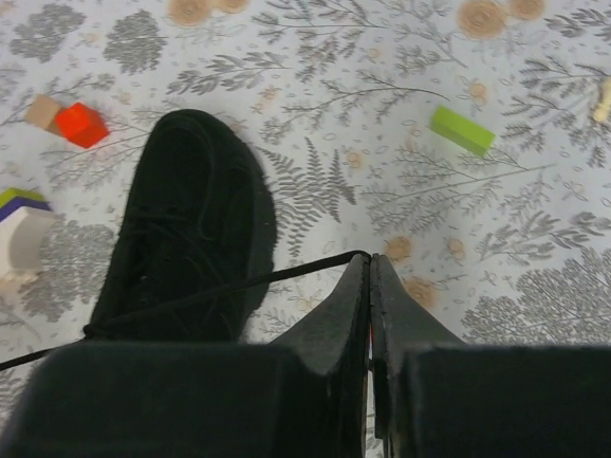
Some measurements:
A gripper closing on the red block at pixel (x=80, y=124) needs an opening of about 3.2 cm.
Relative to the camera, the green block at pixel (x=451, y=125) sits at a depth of 35.2 cm.
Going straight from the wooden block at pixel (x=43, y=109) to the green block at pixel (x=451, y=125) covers 34.1 cm.
